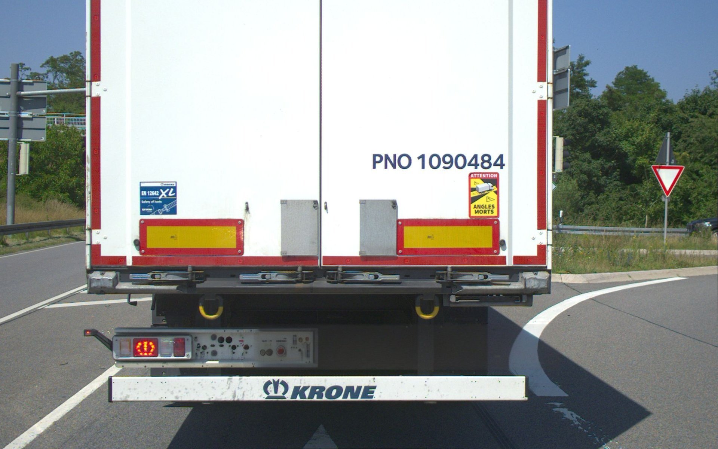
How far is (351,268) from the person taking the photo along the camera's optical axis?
6958mm

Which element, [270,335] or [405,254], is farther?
[270,335]

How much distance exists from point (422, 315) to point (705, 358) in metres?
5.04

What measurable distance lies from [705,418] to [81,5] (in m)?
5.38

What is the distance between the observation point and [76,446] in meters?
7.76

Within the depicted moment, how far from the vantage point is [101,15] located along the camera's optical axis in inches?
273

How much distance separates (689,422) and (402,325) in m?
2.17

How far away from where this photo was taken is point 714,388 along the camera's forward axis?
10847 mm

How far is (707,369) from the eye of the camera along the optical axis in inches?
474

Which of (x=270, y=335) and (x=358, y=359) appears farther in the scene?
(x=270, y=335)

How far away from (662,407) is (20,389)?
508 centimetres

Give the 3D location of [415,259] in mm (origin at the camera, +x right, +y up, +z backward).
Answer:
(320, -211, -6973)

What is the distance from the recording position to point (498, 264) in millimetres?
7017

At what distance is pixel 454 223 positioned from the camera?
7307 mm

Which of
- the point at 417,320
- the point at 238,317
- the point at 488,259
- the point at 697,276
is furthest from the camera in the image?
the point at 697,276

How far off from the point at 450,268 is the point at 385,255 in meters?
0.47

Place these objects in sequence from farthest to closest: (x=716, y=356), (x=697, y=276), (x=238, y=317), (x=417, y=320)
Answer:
1. (x=697, y=276)
2. (x=716, y=356)
3. (x=417, y=320)
4. (x=238, y=317)

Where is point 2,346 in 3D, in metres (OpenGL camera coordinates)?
(-3.66, -1.30, -13.24)

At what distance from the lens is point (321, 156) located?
7.26m

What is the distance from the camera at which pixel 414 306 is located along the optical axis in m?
8.95

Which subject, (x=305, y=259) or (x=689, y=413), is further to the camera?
(x=689, y=413)

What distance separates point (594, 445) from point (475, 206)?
194cm

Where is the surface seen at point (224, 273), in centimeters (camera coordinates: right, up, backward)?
(-72, -29, -695)
